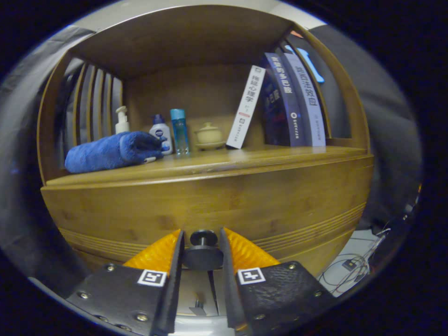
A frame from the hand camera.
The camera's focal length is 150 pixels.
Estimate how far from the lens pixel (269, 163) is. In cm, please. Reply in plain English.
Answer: Looks like 15.5 centimeters.
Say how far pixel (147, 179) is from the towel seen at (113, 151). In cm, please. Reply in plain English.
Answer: About 10.5 centimeters, straight-line.
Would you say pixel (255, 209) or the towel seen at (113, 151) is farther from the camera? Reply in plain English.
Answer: That's the towel seen at (113, 151).
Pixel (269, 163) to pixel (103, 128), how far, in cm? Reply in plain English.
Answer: My estimate is 45.2 centimeters.
